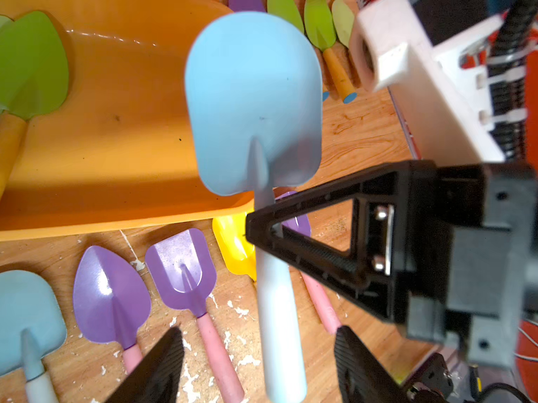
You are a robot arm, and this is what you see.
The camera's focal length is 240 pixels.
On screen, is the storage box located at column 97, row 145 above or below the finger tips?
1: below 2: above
2

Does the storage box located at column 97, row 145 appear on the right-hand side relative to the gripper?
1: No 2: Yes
1

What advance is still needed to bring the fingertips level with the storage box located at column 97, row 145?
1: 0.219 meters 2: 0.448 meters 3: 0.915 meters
1

